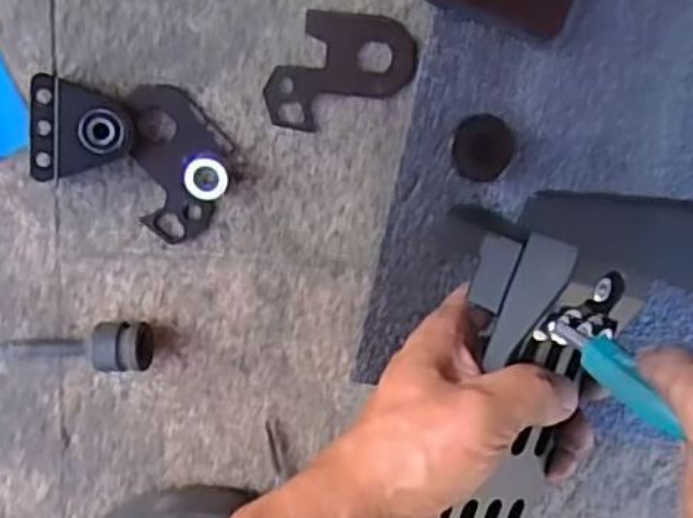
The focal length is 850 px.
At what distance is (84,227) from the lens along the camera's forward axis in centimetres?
42.0

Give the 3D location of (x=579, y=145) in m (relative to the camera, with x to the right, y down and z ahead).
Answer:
(0.116, -0.057, 0.423)

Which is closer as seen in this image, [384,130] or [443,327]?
[443,327]

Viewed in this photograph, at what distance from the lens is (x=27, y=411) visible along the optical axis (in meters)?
0.429

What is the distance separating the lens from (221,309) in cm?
42.8

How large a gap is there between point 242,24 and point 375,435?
0.209 meters

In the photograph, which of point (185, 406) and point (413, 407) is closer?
point (413, 407)

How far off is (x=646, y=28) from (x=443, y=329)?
0.618 feet

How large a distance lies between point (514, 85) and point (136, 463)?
0.271 meters

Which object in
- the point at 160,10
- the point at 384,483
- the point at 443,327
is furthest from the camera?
the point at 160,10

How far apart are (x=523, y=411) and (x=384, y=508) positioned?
65 millimetres

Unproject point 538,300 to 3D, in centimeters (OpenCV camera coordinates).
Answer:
(7.7, 1.7, 33.9)

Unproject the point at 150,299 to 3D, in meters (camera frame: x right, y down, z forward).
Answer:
(-0.098, 0.020, 0.426)

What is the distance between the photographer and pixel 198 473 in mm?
440

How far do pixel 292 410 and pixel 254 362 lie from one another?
0.032 metres

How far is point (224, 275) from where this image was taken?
0.426m

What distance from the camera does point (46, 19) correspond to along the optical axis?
407 mm

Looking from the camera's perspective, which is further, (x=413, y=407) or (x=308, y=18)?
(x=308, y=18)

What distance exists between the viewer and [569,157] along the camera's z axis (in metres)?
0.423

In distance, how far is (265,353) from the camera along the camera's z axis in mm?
433

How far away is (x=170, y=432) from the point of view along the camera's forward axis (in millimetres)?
436

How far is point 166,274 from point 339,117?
0.116 meters

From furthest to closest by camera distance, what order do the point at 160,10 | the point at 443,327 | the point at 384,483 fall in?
the point at 160,10 > the point at 443,327 > the point at 384,483
